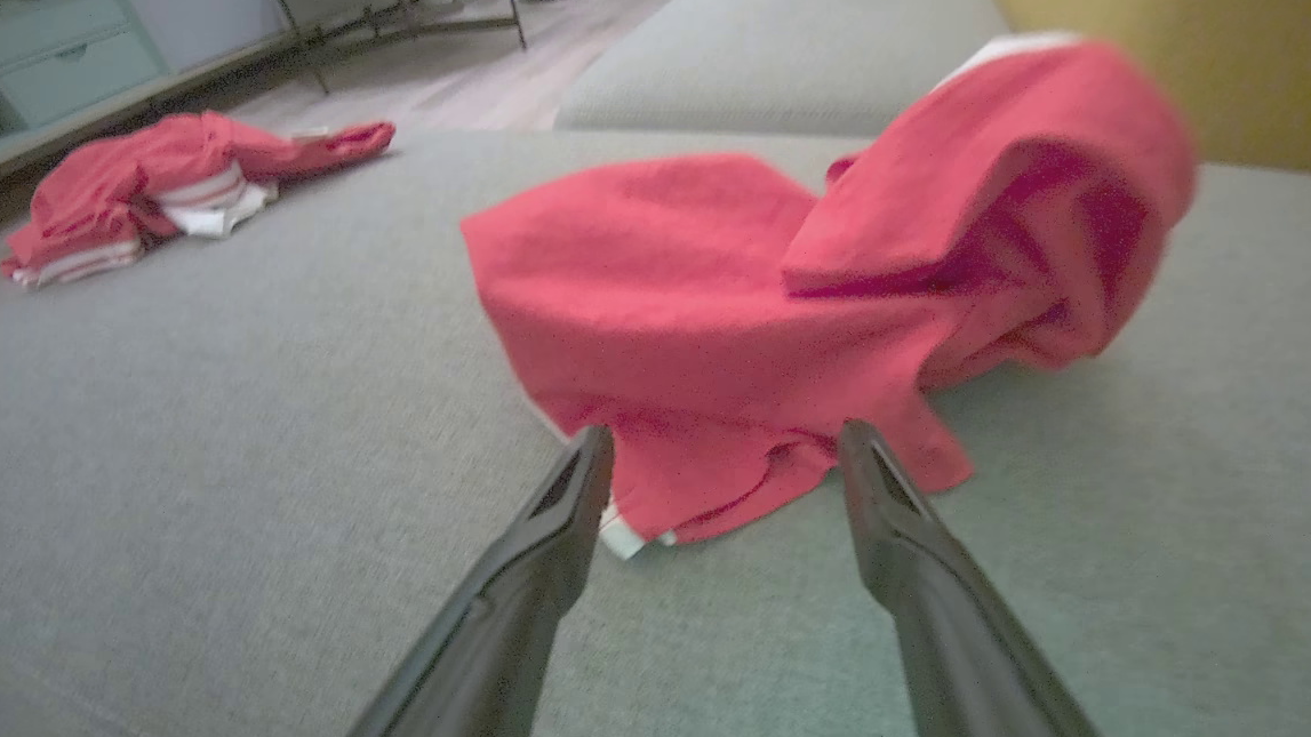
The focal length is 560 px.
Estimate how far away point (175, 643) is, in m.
0.20
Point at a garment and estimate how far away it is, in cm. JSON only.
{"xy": [729, 311], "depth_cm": 16.8}
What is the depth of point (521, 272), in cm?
17.1
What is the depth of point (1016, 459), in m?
0.20
